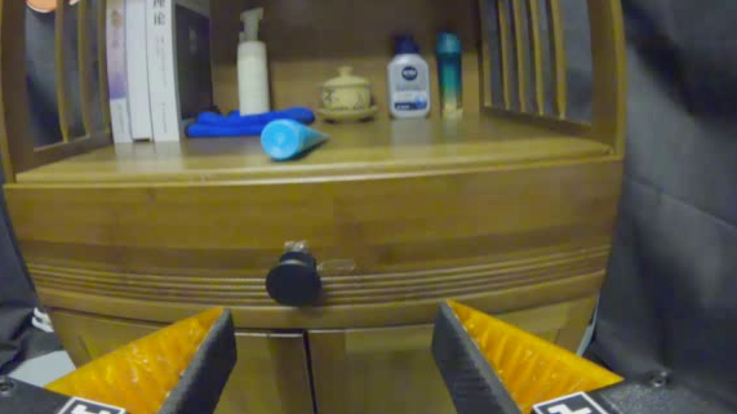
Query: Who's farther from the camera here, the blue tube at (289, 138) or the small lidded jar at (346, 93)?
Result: The small lidded jar
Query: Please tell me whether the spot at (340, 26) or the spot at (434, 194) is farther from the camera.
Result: The spot at (340, 26)
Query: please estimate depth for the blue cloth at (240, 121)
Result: 47.6 centimeters
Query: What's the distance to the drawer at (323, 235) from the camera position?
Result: 30.0 centimeters
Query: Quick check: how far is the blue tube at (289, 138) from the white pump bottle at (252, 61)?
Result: 31.9 centimeters
